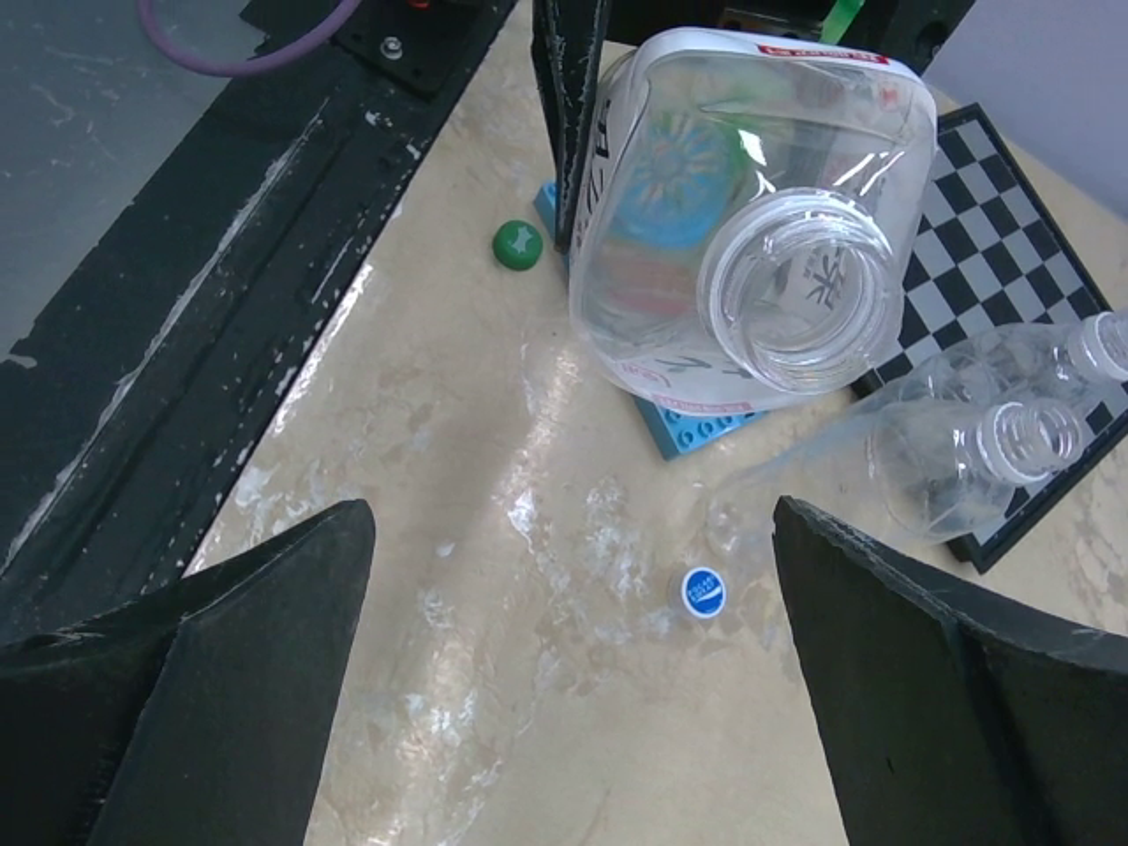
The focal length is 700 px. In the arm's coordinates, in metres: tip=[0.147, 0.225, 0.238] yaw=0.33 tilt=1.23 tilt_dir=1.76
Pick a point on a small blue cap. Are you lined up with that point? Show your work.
Small blue cap: at (702, 586)
Spot straight below the gripper: (414, 603)
Error right in the picture ~ 0.159 m
Error up in the picture ~ 0.014 m
Picture right, in the arm's axes = (cos(yaw), sin(yaw)) = (cos(0.33), sin(0.33)) = (0.946, 0.324)
Picture up, in the arm's axes = (-sin(yaw), cos(yaw)) = (-0.324, 0.946)
Move = error right * picture right + error up * picture up = 0.159 * (0.946, 0.324) + 0.014 * (-0.324, 0.946) = (0.146, 0.065) m
New position = tip + move = (0.147, 0.225) + (0.146, 0.065) = (0.293, 0.290) m
Distance to move = sqrt(0.146**2 + 0.065**2) = 0.160 m
Lined up (within 0.02 m)? 0.160 >= 0.02, so no
